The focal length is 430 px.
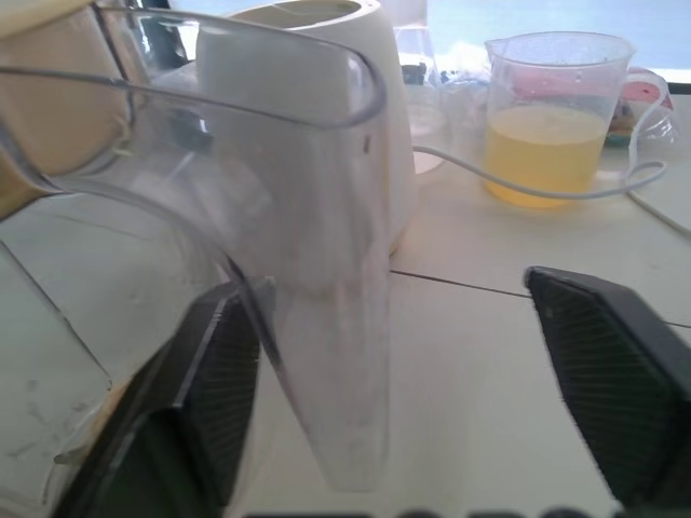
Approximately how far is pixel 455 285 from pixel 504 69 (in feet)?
0.522

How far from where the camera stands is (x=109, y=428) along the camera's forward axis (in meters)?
0.056

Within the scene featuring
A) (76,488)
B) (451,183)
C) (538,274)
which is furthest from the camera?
(451,183)

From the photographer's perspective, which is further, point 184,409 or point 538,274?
point 538,274

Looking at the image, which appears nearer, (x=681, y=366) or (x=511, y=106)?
(x=681, y=366)

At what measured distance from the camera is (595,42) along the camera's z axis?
1.028 ft

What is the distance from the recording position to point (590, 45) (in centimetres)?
31.5

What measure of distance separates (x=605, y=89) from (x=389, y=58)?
15.8cm

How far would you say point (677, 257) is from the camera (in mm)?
271

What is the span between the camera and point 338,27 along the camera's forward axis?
0.633 ft

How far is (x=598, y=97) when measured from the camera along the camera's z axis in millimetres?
277

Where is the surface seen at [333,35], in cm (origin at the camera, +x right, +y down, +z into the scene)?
(-0.3, -10.1, 19.2)

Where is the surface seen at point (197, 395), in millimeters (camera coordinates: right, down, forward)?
(-21, 20, 62)

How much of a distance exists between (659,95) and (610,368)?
40.8 centimetres

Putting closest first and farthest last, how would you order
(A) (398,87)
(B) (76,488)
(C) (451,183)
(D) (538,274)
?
1. (B) (76,488)
2. (D) (538,274)
3. (A) (398,87)
4. (C) (451,183)

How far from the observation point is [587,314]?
7.6cm

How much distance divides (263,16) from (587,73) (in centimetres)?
20.4

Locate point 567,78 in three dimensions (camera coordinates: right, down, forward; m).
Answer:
(0.148, -0.117, 0.275)

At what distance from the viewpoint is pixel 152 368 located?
0.203 feet

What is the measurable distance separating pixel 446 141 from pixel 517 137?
7.9 centimetres

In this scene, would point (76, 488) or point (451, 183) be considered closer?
point (76, 488)

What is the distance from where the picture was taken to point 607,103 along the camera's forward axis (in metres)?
0.280

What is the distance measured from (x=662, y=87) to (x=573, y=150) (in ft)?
0.519
